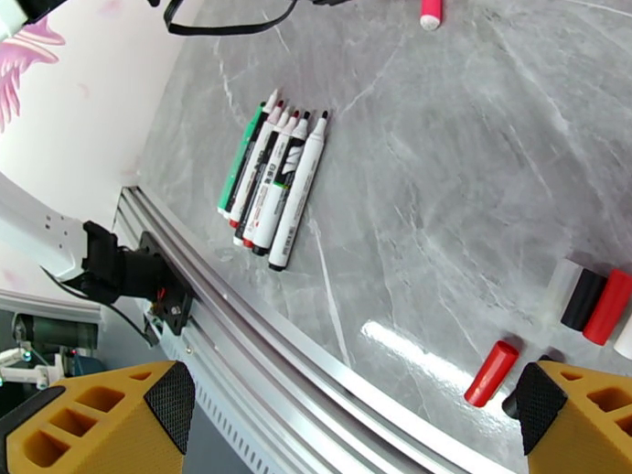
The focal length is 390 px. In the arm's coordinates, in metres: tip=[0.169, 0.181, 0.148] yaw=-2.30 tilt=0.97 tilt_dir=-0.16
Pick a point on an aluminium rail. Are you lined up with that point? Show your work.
Aluminium rail: pixel (251, 333)
Spot straight below the gripper: (510, 338)
Gap right in the image ≈ -0.241 m
Gap up in the image ≈ -0.002 m
Image right, in the arm's axes = (cos(yaw), sin(yaw)) = (cos(-2.30), sin(-2.30)) = (-0.666, -0.746)
Image up, in the arm's axes = (-sin(yaw), cos(yaw)) = (0.746, -0.666)
Move = gap right · image right + gap up · image up = -0.241 · (-0.666, -0.746) + (-0.002) · (0.746, -0.666) = (0.159, 0.181) m
New position = tip + move = (0.169, 0.181) + (0.159, 0.181) = (0.328, 0.362) m
Distance to move = √(0.159² + 0.181²) = 0.241 m
Lined up (within 0.02 m)? 0.241 ≥ 0.02, so no
